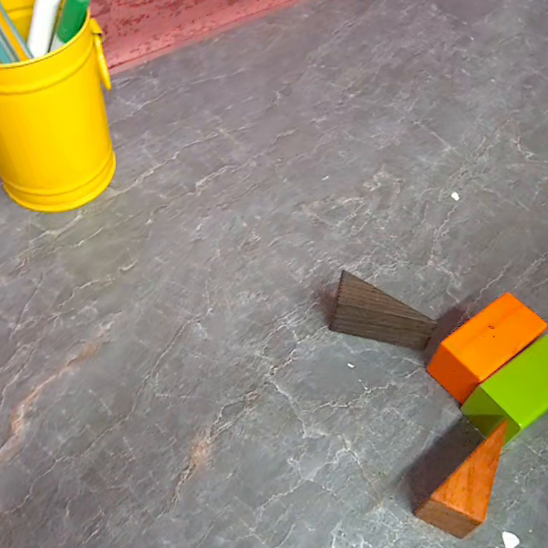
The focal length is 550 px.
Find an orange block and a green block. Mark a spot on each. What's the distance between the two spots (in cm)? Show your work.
Orange block: at (503, 330), depth ≈ 32.2 cm
Green block: at (530, 385), depth ≈ 30.3 cm
Gap in the image plane ≈ 2.9 cm
Depth gap = 32.2 - 30.3 = 1.9 cm
Total distance = sqrt(gap in the image plane^2 + depth gap^2) = sqrt(2.9^2 + 1.9^2) = 3.5 cm
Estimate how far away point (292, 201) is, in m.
0.42
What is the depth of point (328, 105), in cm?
48.2
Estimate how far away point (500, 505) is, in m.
0.30
